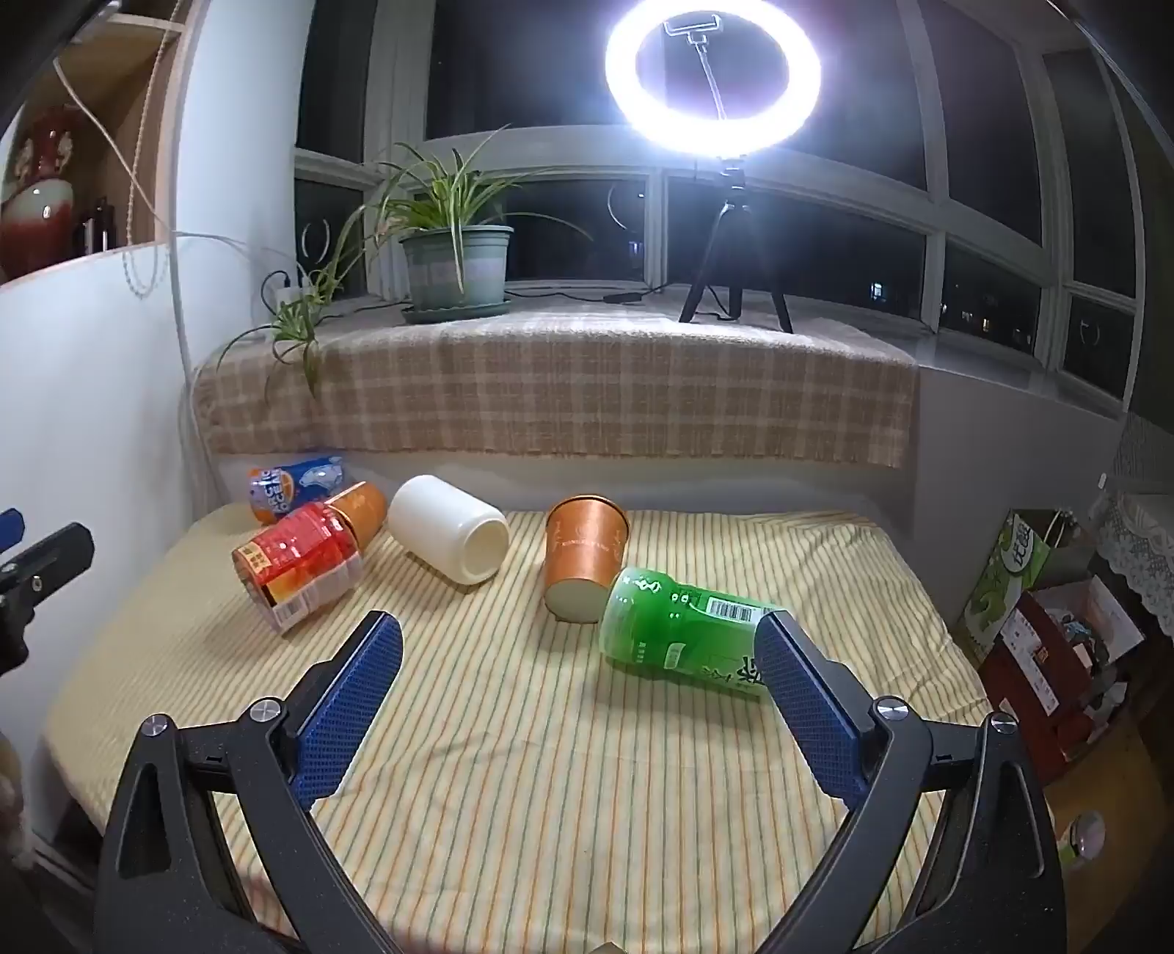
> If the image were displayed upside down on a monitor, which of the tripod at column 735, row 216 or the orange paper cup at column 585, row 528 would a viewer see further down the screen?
The tripod.
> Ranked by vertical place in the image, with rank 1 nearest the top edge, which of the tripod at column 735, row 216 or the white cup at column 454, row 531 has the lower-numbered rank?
The tripod.
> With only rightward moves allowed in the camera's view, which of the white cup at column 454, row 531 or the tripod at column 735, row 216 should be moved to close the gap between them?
The white cup.
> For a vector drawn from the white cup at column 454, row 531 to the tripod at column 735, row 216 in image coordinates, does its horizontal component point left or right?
Right.
